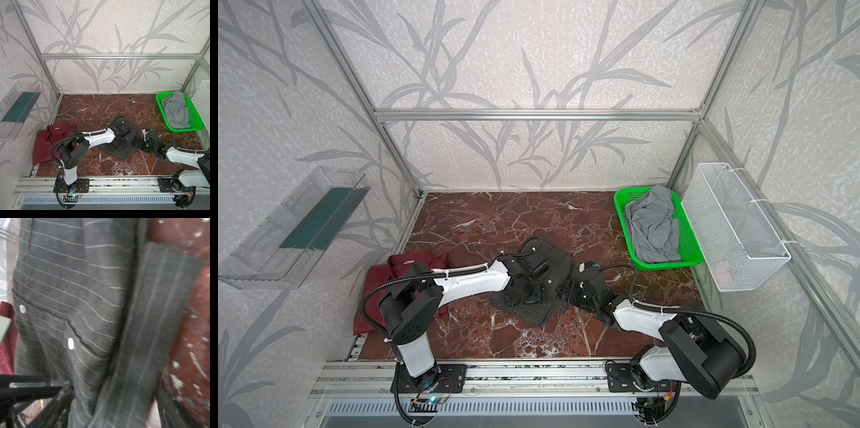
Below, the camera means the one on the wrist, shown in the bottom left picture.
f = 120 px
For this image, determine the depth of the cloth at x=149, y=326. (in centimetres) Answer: Maybe 8.6 cm.
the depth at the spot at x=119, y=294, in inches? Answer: 3.3 in or so.
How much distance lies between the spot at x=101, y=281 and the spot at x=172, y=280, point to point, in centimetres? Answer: ~5.0 cm
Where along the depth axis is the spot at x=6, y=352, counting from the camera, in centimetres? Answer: The depth is 38.6 cm.
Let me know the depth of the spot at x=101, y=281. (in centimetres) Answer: Roughly 8.9 cm.
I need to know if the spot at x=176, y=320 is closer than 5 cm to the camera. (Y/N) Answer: N
